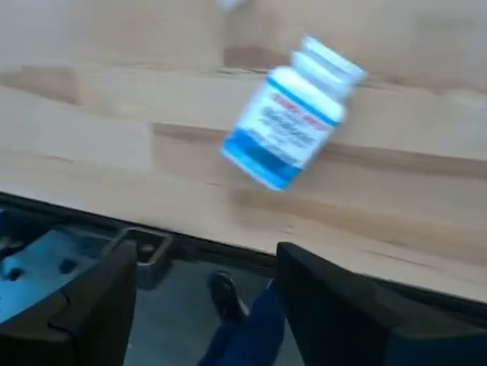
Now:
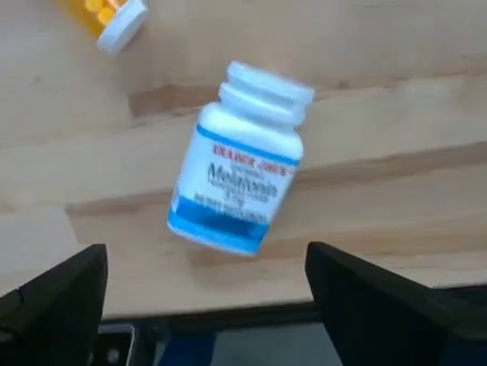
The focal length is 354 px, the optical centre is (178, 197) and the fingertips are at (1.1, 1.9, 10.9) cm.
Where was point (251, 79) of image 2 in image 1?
[318, 49]
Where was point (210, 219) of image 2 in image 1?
[252, 149]
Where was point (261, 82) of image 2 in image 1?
[325, 52]
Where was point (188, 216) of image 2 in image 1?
[236, 142]
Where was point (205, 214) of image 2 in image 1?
[250, 144]
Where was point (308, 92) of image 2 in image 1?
[360, 70]
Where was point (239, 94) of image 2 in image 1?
[305, 59]
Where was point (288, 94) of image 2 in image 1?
[343, 67]
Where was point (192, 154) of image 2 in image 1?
[255, 95]
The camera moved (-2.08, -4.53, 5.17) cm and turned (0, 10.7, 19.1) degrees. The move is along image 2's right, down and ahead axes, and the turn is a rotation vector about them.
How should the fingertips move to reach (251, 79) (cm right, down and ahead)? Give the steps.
Match in image 1: (318, 49)
Lens distortion: small
Corrected for the turn = (318, 49) rotated by (0, -10.7, -19.1) degrees = (195, 29)
Disparity in x = 195 - 251 = -56 px
Pixels from centre = 195 - 178 = 17 px
Depth = (focal length * move right - pixels from centre * move ahead) / disparity = (354 * (-2.08) - 17 * 5.17) / (-56) = (-736.32 - 87.89) / (-56) = -824.21 / (-56) = 14.7 cm
Right of the camera = (x - centre x) * depth / focal length = (251 - 178) * 14.7 / 354 = 3.0 cm
Down from the camera = (y - centre y) * depth / focal length = (79 - 197) * 14.7 / 354 = -4.9 cm
Offset = (right, down, depth) - fingertips = (3.0, -4.9, 14.7) - (1.1, 1.9, 10.9) = (1.9, -6.8, 3.8) cm
Would the fingertips close on that exact spot? no
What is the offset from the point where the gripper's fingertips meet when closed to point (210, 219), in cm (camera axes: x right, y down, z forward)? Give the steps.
Match in image 1: (252, 149)
Lens distortion: small
Corrected for the turn = (252, 149) rotated by (0, -10.7, -19.1) degrees = (167, 139)
Disparity in y = 139 - 219 = -80 px
Pixels from centre = 139 - 197 = -58 px
Depth = (focal length * move down - pixels from centre * move ahead) / disparity = (354 * (-4.53) - (-58) * 5.17) / (-80) = (-1603.62 - (-299.86)) / (-80) = -1303.76 / (-80) = 16.3 cm
Right of the camera = (x - centre x) * depth / focal length = (210 - 178) * 16.3 / 354 = 1.5 cm
Down from the camera = (y - centre y) * depth / focal length = (219 - 197) * 16.3 / 354 = 1.0 cm
Offset = (right, down, depth) - fingertips = (1.5, 1.0, 16.3) - (1.1, 1.9, 10.9) = (0.4, -0.9, 5.4) cm
Would the fingertips close on that exact spot? no
